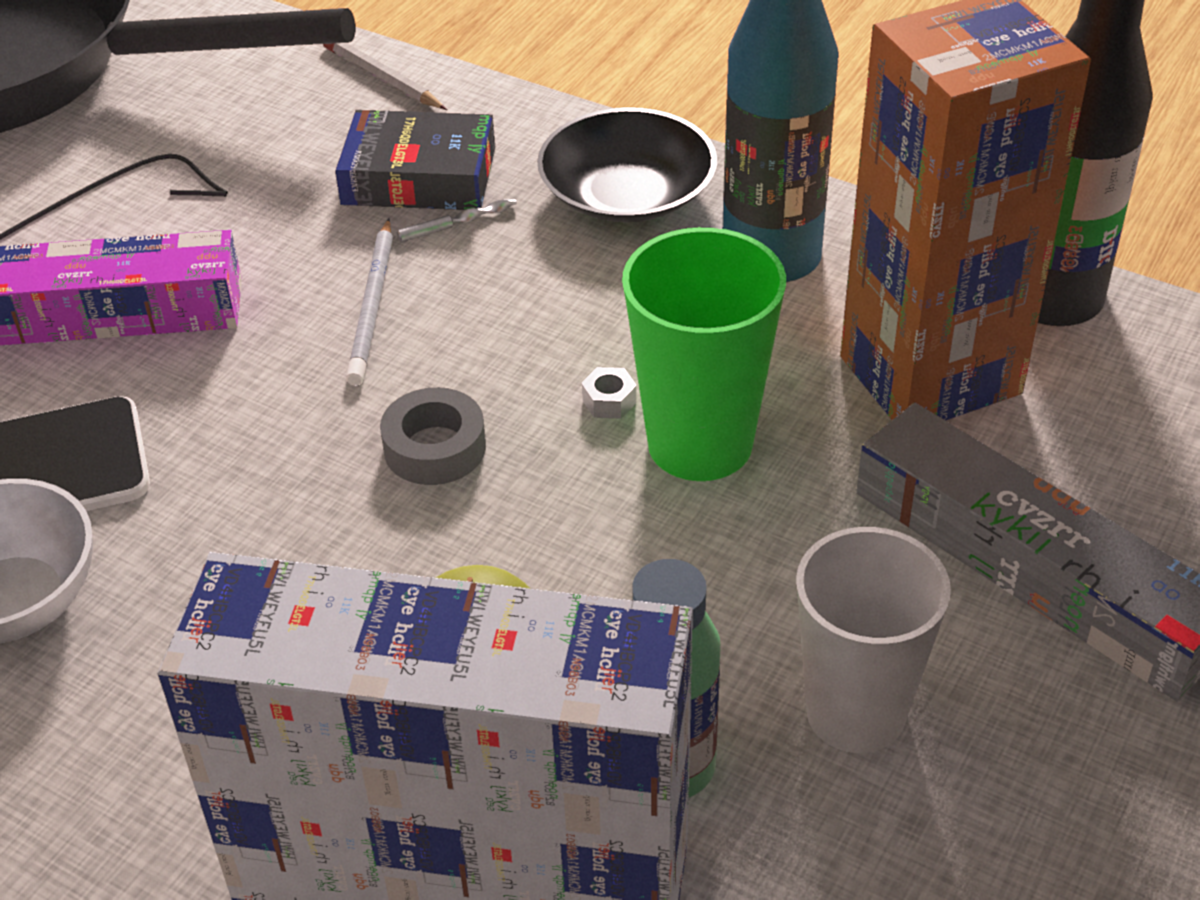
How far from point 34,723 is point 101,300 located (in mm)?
272

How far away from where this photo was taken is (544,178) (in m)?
1.068

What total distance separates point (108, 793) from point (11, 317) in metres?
0.325

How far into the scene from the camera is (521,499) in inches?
35.98

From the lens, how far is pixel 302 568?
0.666 meters

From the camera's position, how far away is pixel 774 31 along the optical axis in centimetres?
92.3

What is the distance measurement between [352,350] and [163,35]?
1.008ft

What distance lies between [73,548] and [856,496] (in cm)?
39.7

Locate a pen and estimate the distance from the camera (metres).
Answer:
(369, 306), 1.011 metres

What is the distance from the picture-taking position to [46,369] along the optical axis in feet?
3.259

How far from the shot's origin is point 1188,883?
2.452 feet

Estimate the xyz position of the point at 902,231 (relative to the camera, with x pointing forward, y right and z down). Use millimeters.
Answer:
(870, 149, -108)

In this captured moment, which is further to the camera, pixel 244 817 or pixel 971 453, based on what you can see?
pixel 971 453

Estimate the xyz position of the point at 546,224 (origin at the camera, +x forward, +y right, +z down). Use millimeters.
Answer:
(1076, -33, -138)

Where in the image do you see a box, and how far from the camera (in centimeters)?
(416, 160), 108.0 centimeters

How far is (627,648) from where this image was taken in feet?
2.083

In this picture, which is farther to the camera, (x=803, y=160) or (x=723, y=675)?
(x=803, y=160)

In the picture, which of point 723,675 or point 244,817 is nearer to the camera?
point 244,817

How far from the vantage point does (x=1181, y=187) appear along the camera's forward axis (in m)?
2.466
